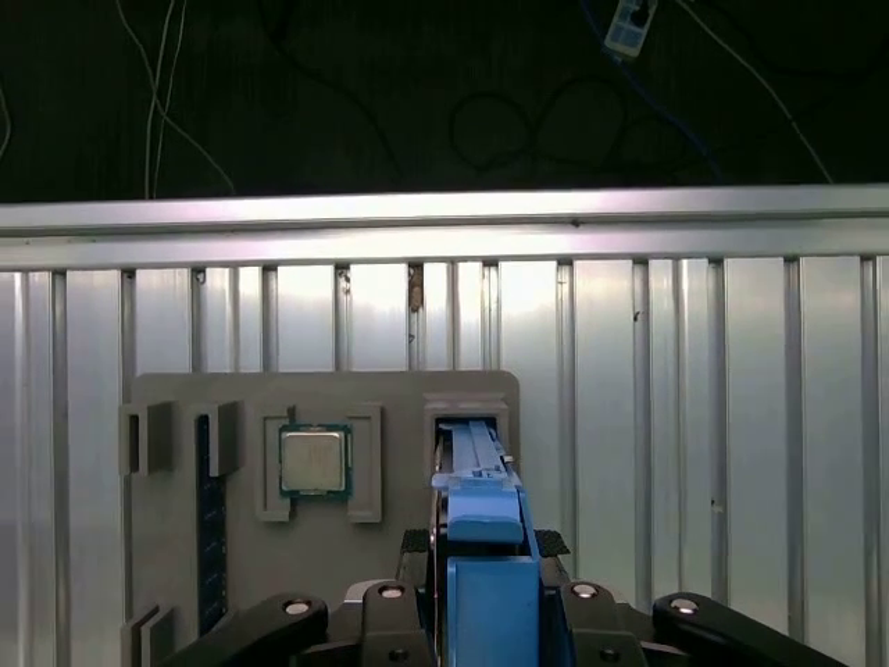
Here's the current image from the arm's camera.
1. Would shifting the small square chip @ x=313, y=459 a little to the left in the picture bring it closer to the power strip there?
no
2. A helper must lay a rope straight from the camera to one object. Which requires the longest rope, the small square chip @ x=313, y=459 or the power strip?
the power strip
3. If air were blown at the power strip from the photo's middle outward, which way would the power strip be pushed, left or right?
right
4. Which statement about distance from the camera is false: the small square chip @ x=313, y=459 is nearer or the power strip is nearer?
the power strip is nearer
